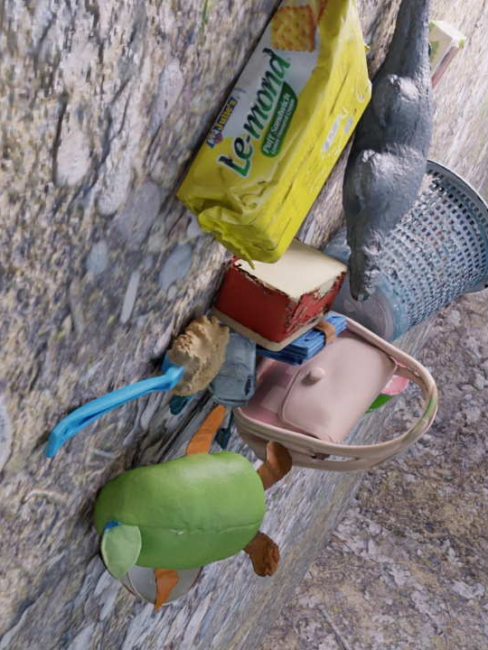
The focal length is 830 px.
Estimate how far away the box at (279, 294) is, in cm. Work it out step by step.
Edge pixels: (305, 243), (255, 342)
True size across the line of sight ≈ 11.8 cm
Apparent size = √((305 - 255)² + (342 - 243)²) = 111 px
Depth = focal length · true size / apparent size = 830 · 11.8 / 111 = 88.2 cm
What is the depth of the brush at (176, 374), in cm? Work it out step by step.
Edge pixels: (49, 457), (223, 325)
True size across the line of sight ≈ 19.4 cm
Apparent size = √((223 - 49)² + (457 - 325)²) = 218 px
Depth = focal length · true size / apparent size = 830 · 19.4 / 218 = 73.9 cm
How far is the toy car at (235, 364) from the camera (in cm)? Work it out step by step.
Edge pixels: (249, 338), (223, 405)
True size across the line of sight ≈ 7.6 cm
Apparent size = √((249 - 223)² + (405 - 338)²) = 72 px
Depth = focal length · true size / apparent size = 830 · 7.6 / 72 = 87.6 cm
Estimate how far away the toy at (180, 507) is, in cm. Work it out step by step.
Edge pixels: (108, 572), (287, 449)
True size across the line of sight ≈ 22.3 cm
Apparent size = √((287 - 108)² + (572 - 449)²) = 217 px
Depth = focal length · true size / apparent size = 830 · 22.3 / 217 = 85.3 cm
